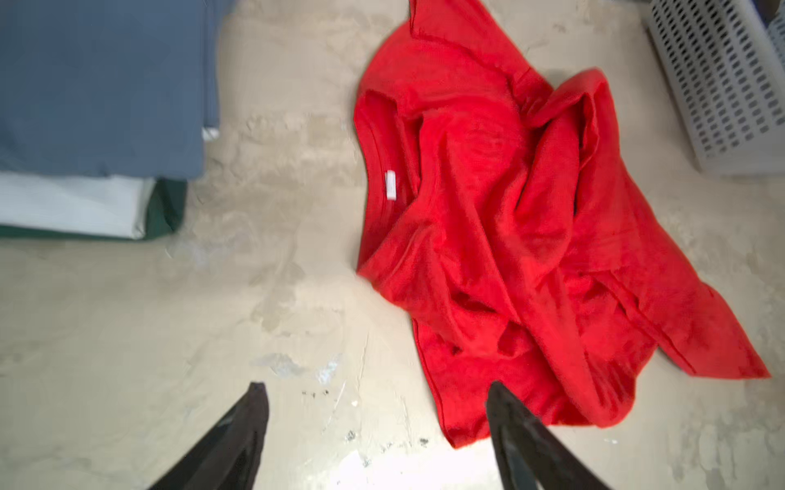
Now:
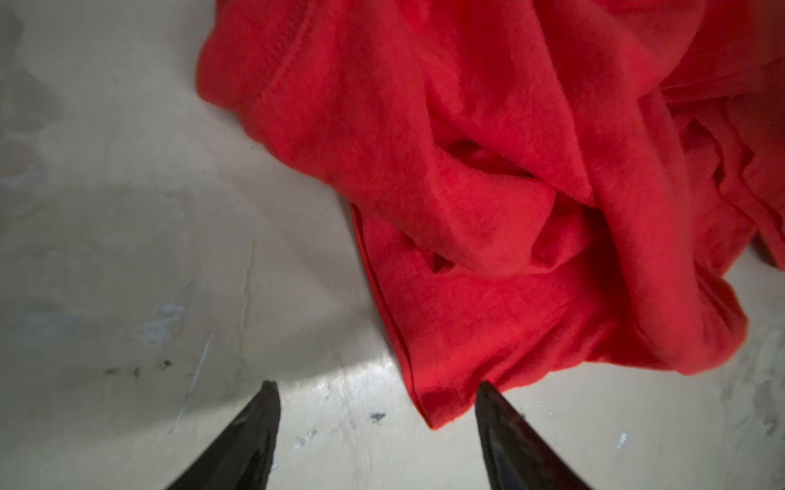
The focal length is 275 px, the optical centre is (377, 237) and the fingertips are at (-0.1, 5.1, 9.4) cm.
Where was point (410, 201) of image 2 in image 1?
[441, 320]
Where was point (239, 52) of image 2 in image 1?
[378, 262]
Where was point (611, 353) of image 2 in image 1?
[564, 419]
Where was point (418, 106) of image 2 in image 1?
[445, 287]
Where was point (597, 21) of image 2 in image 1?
[513, 250]
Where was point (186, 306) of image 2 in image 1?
[338, 364]
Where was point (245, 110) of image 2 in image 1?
[378, 283]
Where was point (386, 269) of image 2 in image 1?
[429, 352]
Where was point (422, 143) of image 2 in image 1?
[447, 301]
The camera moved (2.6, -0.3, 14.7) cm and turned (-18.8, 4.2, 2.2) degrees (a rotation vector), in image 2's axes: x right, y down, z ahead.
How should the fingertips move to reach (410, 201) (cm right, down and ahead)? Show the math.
Same point in image 1: (441, 320)
Lens distortion: small, but non-square pixels can throw off triangulation
Estimated depth ~ 8.3 cm
Right of the camera = (x - centre x) * depth / focal length = (410 - 377) * 8.3 / 275 = 1.0 cm
Down from the camera = (y - centre y) * depth / focal length = (201 - 237) * 8.3 / 275 = -1.1 cm
Offset = (right, down, depth) - fingertips = (1.0, -1.1, 8.3) - (-0.1, 5.1, 9.4) = (1.1, -6.2, -1.1) cm
Is that point where the fingertips would close? no
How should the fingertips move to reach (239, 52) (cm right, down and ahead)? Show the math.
Same point in image 1: (378, 262)
Lens distortion: small, but non-square pixels can throw off triangulation
Estimated depth ~ 8.6 cm
Right of the camera ~ -4.3 cm
Down from the camera ~ -5.5 cm
Offset = (right, down, depth) - fingertips = (-4.3, -5.5, 8.6) - (-0.1, 5.1, 9.4) = (-4.2, -10.6, -0.8) cm
Is that point where the fingertips would close? no
